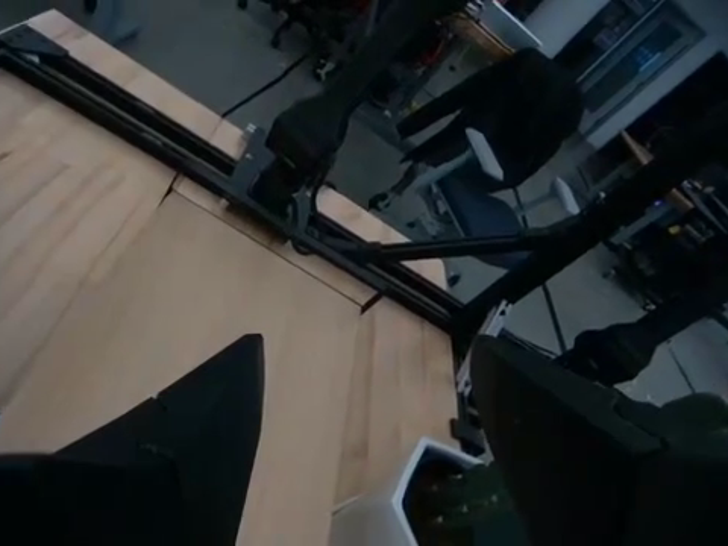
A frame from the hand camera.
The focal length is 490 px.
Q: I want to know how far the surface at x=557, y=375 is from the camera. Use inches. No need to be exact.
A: about 3 in
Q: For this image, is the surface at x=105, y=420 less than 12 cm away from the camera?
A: no
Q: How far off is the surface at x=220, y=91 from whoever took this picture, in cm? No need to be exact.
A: about 238 cm
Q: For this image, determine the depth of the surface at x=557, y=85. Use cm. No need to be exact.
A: about 193 cm
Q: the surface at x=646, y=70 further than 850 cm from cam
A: no
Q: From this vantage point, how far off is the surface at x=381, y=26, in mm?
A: about 557 mm
